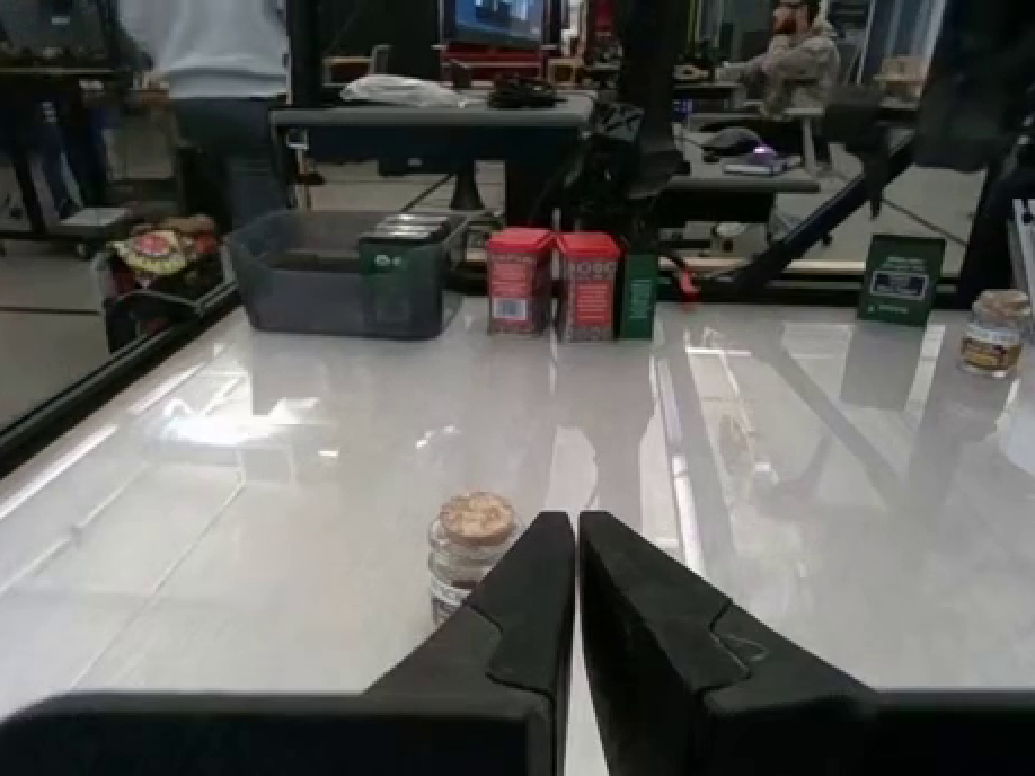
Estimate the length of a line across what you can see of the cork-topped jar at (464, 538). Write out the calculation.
Physical size ~ 4.2 cm
Opposite edges: (431, 578), (502, 496)
Size in pixels = sqrt((502 - 431)**2 + (578 - 496)**2) = 108 px
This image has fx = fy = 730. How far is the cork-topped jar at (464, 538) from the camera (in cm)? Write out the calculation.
Depth = focal length * physical size / size in pixels = 730 * 4.2 / 108 = 28.4 cm
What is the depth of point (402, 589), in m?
0.34
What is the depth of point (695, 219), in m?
1.17
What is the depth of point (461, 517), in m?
0.29
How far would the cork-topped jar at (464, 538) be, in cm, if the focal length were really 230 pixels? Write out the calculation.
Depth = focal length * physical size / size in pixels = 230 * 4.2 / 108 = 8.9 cm
